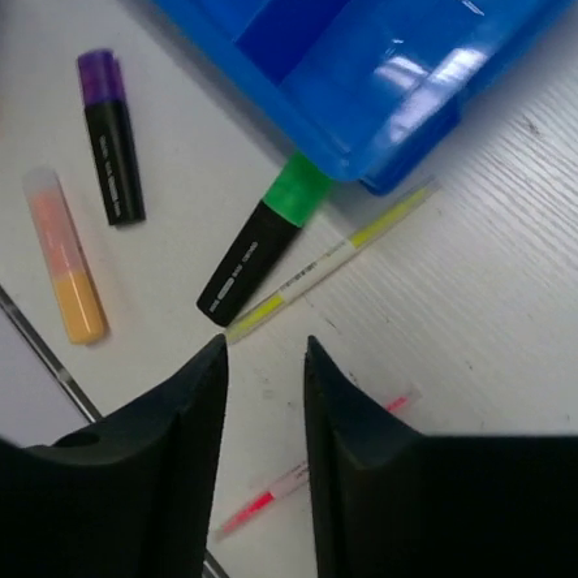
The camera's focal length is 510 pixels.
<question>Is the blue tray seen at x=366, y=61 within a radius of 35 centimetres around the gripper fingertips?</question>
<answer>Yep.</answer>
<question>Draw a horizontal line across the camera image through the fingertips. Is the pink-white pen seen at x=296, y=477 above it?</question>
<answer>Nope.</answer>
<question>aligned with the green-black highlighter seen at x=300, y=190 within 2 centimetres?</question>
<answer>Nope.</answer>
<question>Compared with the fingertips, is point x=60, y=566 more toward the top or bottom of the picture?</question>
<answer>Point x=60, y=566 is nearer the bottom of the picture than the fingertips.</answer>
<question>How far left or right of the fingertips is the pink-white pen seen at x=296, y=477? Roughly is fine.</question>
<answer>Right by 1 centimetre.</answer>
